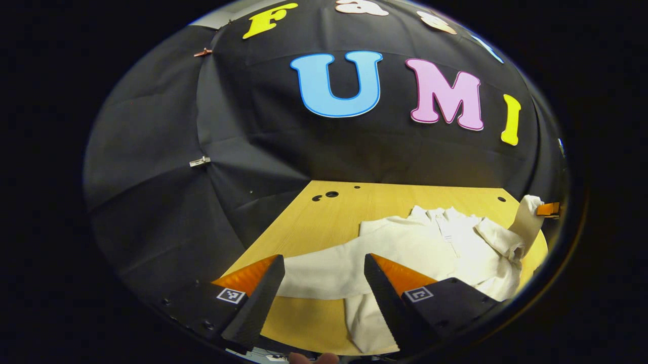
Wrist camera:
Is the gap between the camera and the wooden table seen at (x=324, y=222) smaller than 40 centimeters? no
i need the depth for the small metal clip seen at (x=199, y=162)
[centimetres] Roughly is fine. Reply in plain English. Its depth is about 52 centimeters.
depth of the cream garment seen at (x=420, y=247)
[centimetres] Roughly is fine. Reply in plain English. That's 31 centimeters.
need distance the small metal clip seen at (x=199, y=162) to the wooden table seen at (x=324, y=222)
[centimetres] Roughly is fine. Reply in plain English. About 56 centimeters.
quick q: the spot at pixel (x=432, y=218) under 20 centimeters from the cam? no
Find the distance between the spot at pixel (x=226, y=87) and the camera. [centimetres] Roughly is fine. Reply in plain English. It's 49 centimeters away.
